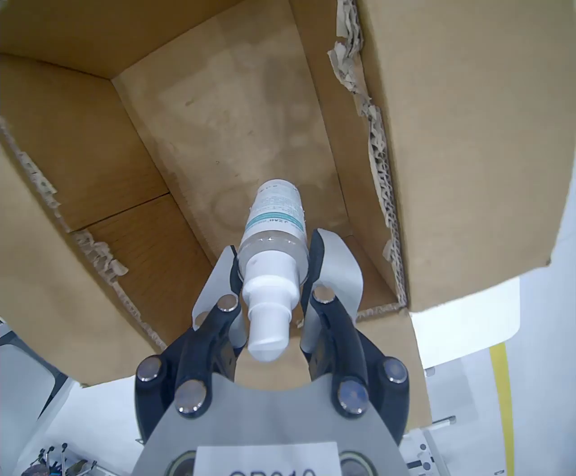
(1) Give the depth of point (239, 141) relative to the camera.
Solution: roughly 27.4cm
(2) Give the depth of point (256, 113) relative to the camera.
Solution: roughly 26.2cm
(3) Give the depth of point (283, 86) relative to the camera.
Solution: roughly 25.0cm
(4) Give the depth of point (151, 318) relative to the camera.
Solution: roughly 21.6cm
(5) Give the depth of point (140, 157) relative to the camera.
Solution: roughly 26.8cm
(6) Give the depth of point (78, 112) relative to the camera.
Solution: roughly 20.3cm
